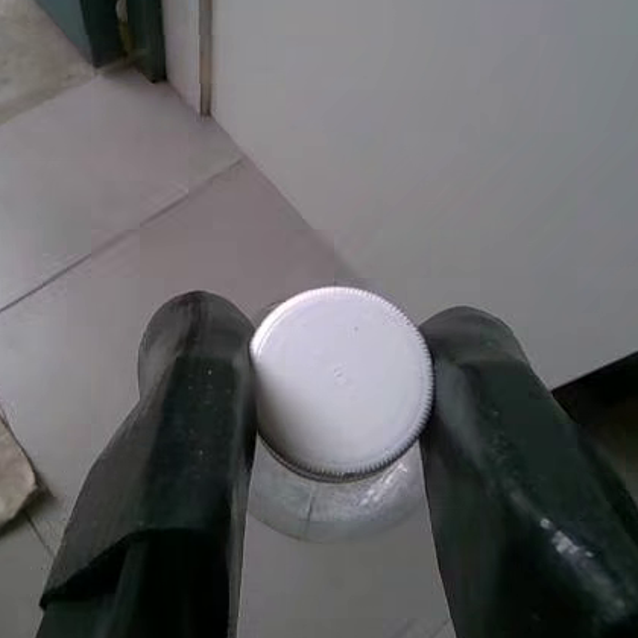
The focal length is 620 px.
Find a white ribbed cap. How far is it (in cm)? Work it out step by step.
Position in the image: (341, 359)
Edges: (332, 287), (354, 475)
Span in pixels = sqrt((354 - 332)^2 + (475 - 287)^2) = 189 px
True span: about 2.7 cm
Depth = focal length * true span / span in pixels = 620 * 2.7 / 189 = 8.9 cm
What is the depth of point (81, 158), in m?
0.873
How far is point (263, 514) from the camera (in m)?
0.107
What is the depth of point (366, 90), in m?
0.585
